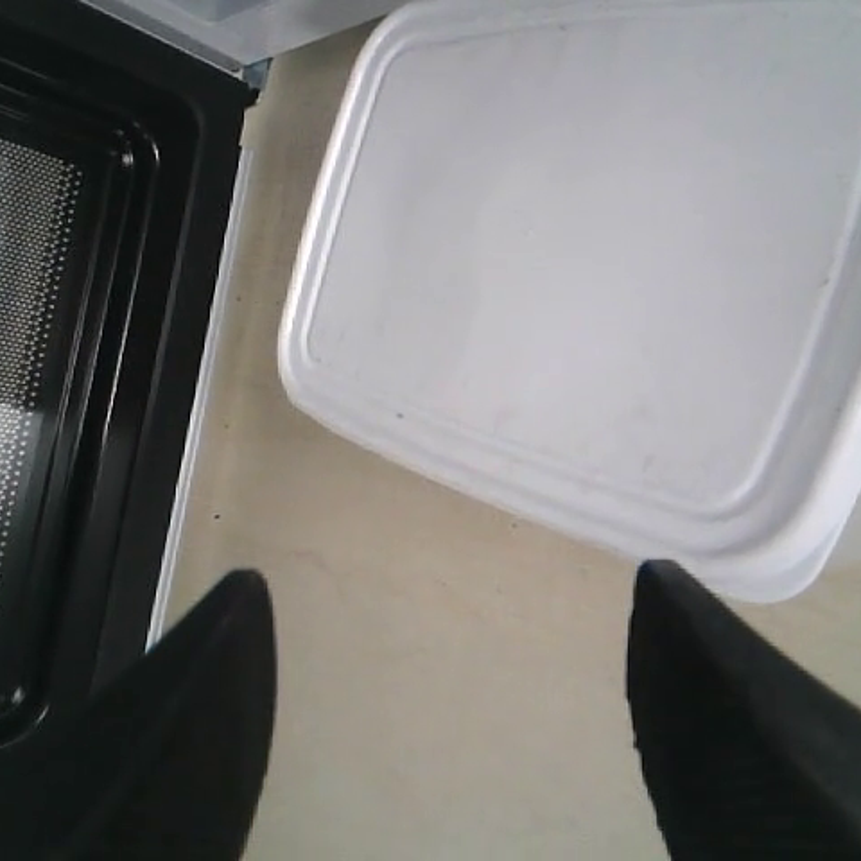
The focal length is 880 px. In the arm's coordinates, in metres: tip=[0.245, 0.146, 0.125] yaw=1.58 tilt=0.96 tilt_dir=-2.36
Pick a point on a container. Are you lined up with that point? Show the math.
Container: pixel (610, 269)
Where the gripper would land if lowered vertically: (831, 639)
Gap right in the image ≈ -0.021 m
Gap up in the image ≈ 0.084 m
Image right, in the arm's axes = (cos(yaw), sin(yaw)) = (cos(1.58), sin(1.58)) = (-0.009, 1.000)
Image up, in the arm's axes = (-sin(yaw), cos(yaw)) = (-1.000, -0.009)
Move = gap right × image right + gap up × image up = -0.021 × (-0.009, 1.000) + 0.084 × (-1.000, -0.009) = (-0.084, -0.022) m
New position = tip + move = (0.245, 0.146) + (-0.084, -0.022) = (0.161, 0.124) m
Distance to move = √((-0.084)² + (-0.022)²) = 0.087 m
Lined up (within 0.02 m)? 0.087 ≥ 0.02, so no
